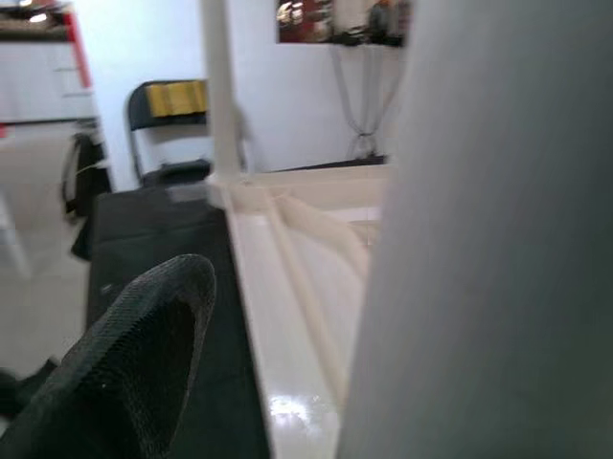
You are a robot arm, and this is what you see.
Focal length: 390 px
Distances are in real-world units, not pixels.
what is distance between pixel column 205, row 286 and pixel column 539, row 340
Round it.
Approximately 7 cm.
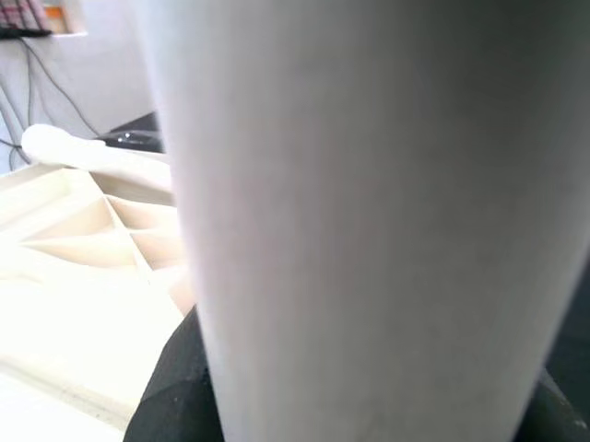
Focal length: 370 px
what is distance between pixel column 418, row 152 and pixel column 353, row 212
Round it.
Approximately 1 cm.
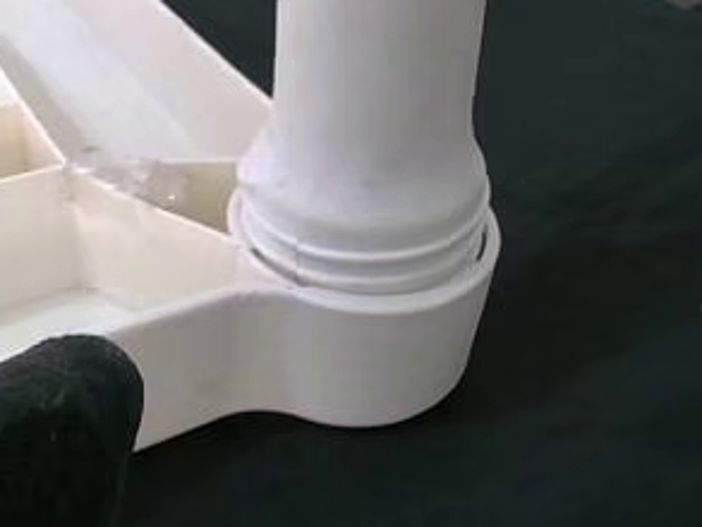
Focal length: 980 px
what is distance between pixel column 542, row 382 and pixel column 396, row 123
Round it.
Approximately 8 cm.
